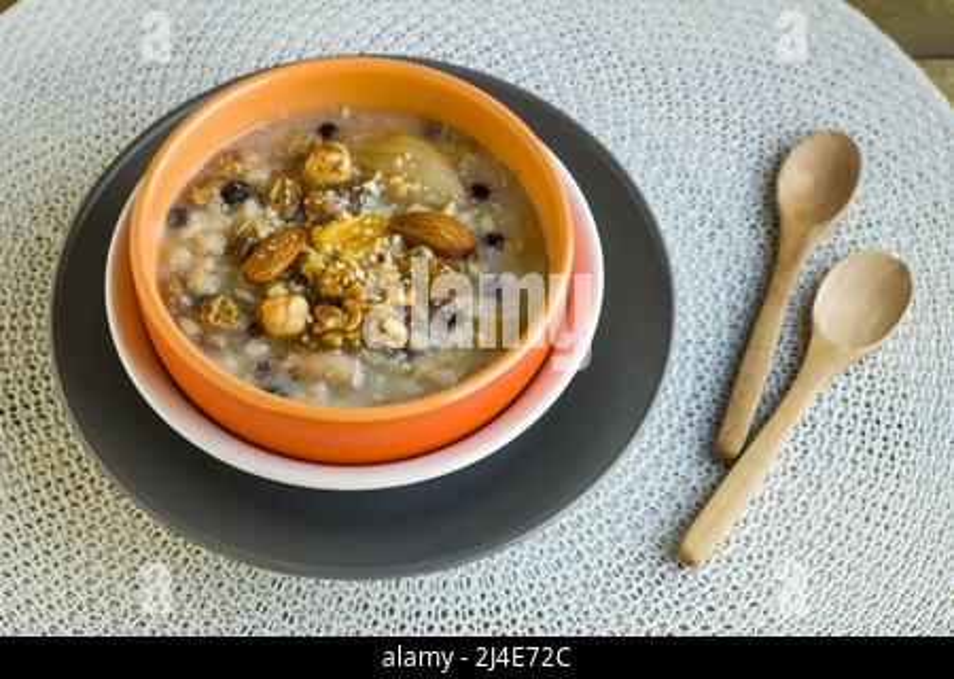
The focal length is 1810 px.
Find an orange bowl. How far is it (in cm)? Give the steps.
Pixel: (321, 419)
Endpoints: (346, 461), (350, 58)
Apparent span = √((350 - 346)² + (461 - 58)²) = 403 px
Actual span ≈ 11.2 cm
Depth = focal length × actual span / apparent span = 1810 × 11.2 / 403 = 50.3 cm
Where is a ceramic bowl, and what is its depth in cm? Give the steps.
Pixel: (382, 472)
Endpoints: (140, 391), (586, 361)
Apparent span = √((586 - 140)² + (391 - 361)²) = 447 px
Actual span ≈ 12.3 cm
Depth = focal length × actual span / apparent span = 1810 × 12.3 / 447 = 49.8 cm
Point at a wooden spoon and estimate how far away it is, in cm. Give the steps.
Pixel: (800, 236)
Endpoints: (723, 457), (834, 134)
Apparent span = √((834 - 723)² + (457 - 134)²) = 342 px
Actual span ≈ 11.1 cm
Depth = focal length × actual span / apparent span = 1810 × 11.1 / 342 = 58.7 cm
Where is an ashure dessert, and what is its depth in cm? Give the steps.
Pixel: (352, 257)
Endpoints: (162, 266), (543, 249)
Apparent span = √((543 - 162)² + (266 - 249)²) = 381 px
Actual span ≈ 10.7 cm
Depth = focal length × actual span / apparent span = 1810 × 10.7 / 381 = 50.8 cm
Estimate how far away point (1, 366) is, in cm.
55.1
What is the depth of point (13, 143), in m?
0.58
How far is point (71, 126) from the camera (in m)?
0.59
